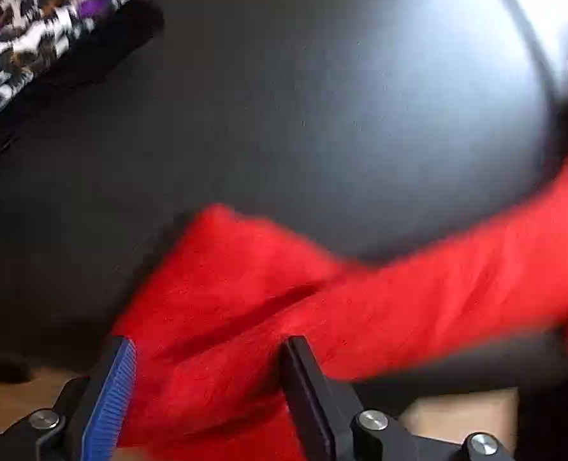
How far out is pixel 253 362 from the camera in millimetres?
125

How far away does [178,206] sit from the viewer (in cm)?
19.0

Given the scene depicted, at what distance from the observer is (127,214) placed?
0.594 ft

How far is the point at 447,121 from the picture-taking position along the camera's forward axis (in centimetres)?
25.6

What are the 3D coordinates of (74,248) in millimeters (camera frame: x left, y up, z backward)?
(99, -8, -169)

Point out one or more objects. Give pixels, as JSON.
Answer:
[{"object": "red fuzzy garment", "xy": [405, 304]}]

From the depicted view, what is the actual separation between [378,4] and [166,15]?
0.176m

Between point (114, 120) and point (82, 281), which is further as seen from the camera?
point (114, 120)

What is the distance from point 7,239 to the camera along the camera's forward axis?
6.28 inches

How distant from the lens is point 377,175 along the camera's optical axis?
22.4 centimetres

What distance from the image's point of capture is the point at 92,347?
15.8 cm

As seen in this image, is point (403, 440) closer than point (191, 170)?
Yes

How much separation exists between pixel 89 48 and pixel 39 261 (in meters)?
0.131

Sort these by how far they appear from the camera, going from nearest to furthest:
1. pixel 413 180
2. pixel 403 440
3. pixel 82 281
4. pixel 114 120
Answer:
pixel 403 440 → pixel 82 281 → pixel 114 120 → pixel 413 180

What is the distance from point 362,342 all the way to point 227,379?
2.18 inches

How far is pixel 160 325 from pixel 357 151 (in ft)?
0.491

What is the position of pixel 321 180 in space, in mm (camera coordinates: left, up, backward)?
(-21, 27, -214)

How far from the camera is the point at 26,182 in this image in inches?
6.70
